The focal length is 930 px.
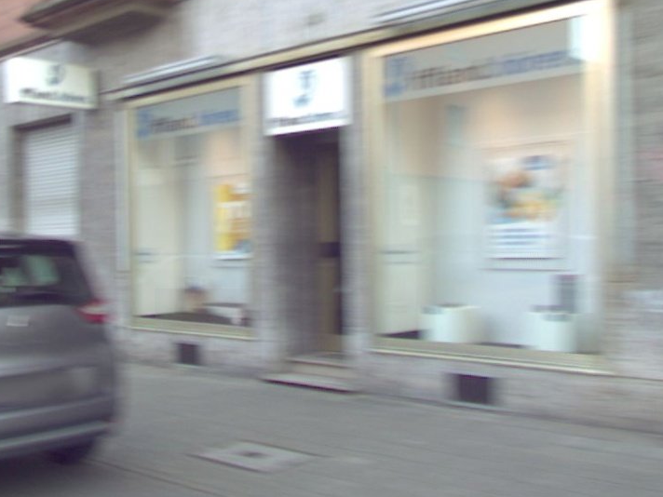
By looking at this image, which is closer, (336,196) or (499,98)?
(499,98)

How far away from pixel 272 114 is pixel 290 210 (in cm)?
94

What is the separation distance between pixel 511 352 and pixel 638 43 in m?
2.36

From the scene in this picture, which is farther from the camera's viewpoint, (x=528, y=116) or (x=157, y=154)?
(x=157, y=154)

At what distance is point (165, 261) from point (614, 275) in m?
5.44

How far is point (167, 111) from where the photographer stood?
10.9 metres

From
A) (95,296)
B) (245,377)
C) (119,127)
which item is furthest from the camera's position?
(119,127)

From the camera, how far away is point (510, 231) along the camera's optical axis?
8.20 metres

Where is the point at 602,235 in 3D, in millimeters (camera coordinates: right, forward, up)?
(2119, 7724, 102)

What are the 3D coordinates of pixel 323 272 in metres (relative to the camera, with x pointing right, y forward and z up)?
(-0.10, 9.64, -0.24)

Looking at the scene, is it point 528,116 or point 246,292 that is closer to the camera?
point 528,116

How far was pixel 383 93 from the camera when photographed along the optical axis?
8273 millimetres

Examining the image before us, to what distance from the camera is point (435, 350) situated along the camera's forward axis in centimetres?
787

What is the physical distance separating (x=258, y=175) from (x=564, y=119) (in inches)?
117

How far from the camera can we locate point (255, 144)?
1044cm

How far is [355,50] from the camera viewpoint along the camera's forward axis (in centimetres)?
836

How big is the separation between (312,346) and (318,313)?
342mm

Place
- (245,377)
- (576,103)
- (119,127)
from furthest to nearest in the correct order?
(119,127), (245,377), (576,103)

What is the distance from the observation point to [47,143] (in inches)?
492

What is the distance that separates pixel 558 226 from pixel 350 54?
231 centimetres

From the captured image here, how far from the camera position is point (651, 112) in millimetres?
6664

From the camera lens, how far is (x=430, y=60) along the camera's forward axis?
8607 millimetres

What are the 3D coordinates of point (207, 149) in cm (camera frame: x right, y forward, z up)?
(-150, 1099, 115)
